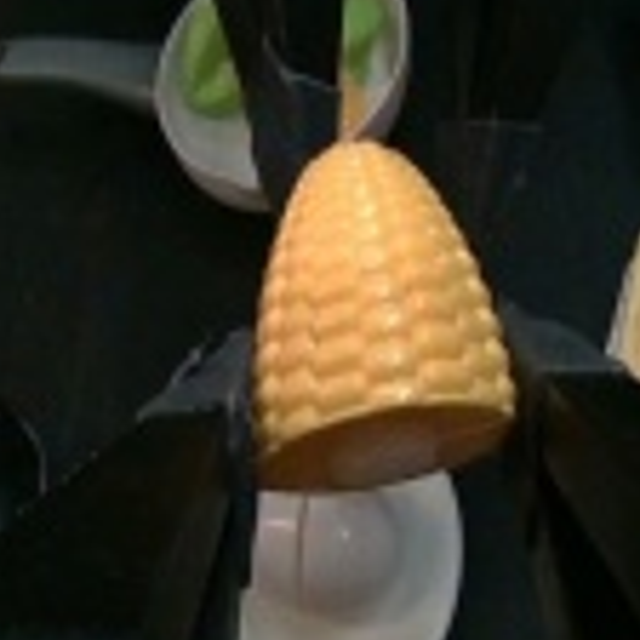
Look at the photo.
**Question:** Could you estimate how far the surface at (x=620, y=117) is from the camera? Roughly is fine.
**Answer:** Depth: 0.38 m.

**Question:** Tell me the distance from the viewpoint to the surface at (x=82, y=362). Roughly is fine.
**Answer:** 0.38 m or so.

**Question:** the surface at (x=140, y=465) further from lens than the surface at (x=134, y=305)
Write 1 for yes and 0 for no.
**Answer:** 0

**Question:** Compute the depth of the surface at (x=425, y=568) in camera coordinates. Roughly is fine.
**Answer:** Close to 0.30 m.

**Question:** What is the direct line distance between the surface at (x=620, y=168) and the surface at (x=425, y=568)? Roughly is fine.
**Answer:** 0.16 m

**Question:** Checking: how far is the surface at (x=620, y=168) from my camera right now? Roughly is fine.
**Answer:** Depth: 0.37 m.

